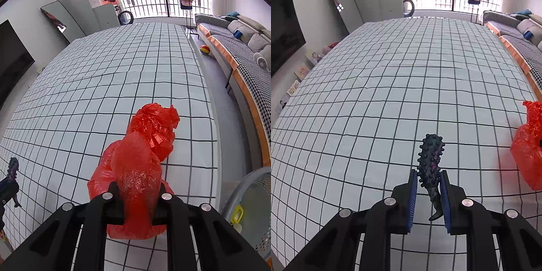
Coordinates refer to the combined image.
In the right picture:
<question>Is the dark knobbly toy located at <431, 161> more distant from the camera than 2in?</question>
<answer>Yes</answer>
<question>Which is the more faraway one, the spot at pixel <539, 172> or the spot at pixel <456, 194>?</question>
<answer>The spot at pixel <539, 172></answer>
<question>For my depth test, please say which of the spot at pixel <372, 214> and the spot at pixel <357, 178> is the farther object.</question>
<answer>The spot at pixel <357, 178></answer>
<question>How much distance separates the camera from the spot at pixel <353, 210> in inches?</question>
<answer>8.3in</answer>
<question>The spot at pixel <414, 254> further away than the spot at pixel <471, 126>?</question>
<answer>No</answer>
<question>how far is the spot at pixel <353, 210> from the dark knobbly toy located at <431, 161> in real life
(Unit: inches)</question>
<answer>7.0in</answer>
